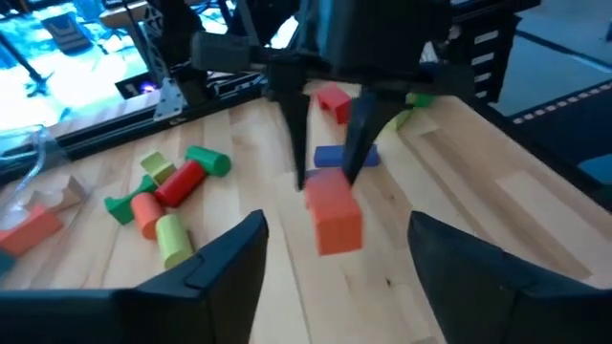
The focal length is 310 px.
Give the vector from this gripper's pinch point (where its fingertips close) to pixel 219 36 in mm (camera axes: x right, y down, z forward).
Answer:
(-61, -97, 65)

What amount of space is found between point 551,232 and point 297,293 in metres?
0.22

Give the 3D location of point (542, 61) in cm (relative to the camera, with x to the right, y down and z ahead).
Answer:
(137.6, -66.9, 180.3)

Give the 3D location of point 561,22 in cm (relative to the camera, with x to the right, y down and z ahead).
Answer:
(170.3, -102.9, 206.4)

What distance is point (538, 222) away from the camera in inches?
10.56

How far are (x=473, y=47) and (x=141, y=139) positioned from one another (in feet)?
2.03

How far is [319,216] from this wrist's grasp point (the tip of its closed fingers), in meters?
0.08

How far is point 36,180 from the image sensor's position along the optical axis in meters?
0.43

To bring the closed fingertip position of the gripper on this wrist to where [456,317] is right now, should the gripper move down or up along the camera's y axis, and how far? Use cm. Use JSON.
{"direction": "down", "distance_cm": 1.7}

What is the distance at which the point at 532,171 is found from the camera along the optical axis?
12.11 inches

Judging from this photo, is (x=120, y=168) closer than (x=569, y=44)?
Yes

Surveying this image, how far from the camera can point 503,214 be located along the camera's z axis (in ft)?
0.92

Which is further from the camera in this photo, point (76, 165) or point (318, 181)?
point (76, 165)

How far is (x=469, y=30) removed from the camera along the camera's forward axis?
0.54 meters

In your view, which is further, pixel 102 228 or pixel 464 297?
pixel 102 228

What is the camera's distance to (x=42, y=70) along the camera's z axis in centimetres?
341.6

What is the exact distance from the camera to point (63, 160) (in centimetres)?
43.2

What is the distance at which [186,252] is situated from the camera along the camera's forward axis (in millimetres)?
307

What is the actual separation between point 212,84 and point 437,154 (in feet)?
1.31

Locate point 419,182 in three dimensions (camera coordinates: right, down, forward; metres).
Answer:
(0.118, 0.007, 0.331)

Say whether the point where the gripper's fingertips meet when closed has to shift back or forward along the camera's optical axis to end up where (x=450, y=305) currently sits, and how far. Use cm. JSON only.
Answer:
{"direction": "back", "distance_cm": 2.9}

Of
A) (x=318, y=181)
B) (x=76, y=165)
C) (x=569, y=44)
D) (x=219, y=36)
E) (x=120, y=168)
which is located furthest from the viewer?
(x=569, y=44)

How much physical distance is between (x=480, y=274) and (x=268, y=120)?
44.2 cm

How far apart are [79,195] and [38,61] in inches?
168.12

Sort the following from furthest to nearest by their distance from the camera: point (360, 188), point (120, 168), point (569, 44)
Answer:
1. point (569, 44)
2. point (120, 168)
3. point (360, 188)

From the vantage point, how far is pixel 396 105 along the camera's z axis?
208 millimetres

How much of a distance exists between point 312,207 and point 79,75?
161.83 inches
